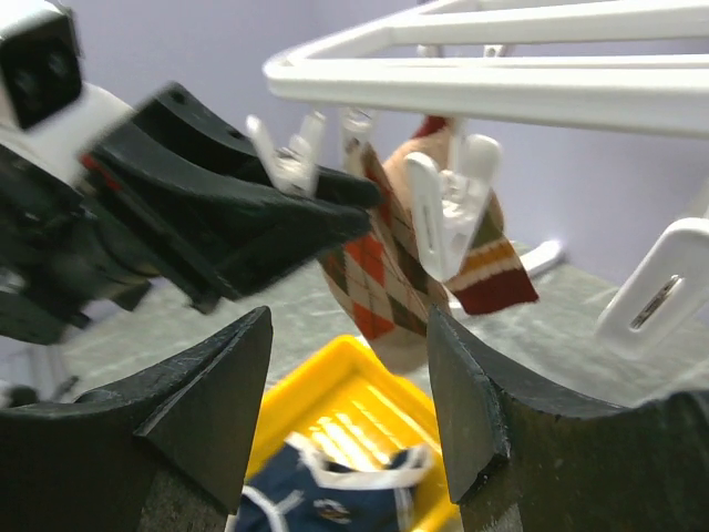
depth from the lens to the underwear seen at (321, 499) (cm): 43.2
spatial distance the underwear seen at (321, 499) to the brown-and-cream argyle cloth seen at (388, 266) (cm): 28.3
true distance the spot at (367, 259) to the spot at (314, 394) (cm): 35.2
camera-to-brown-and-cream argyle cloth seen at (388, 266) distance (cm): 28.2
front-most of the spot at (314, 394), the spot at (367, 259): spot at (367, 259)
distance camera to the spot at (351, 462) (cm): 51.0
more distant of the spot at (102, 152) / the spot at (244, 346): spot at (102, 152)
